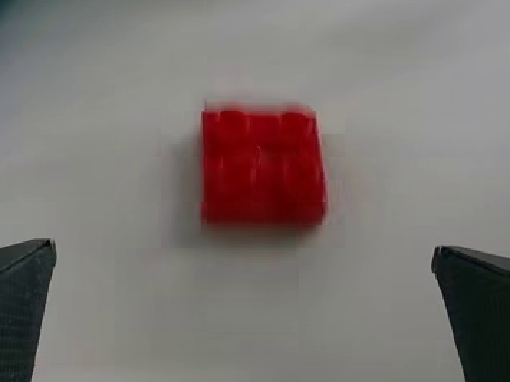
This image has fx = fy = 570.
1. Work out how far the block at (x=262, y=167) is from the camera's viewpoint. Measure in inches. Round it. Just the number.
6
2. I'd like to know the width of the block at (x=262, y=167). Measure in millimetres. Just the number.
32
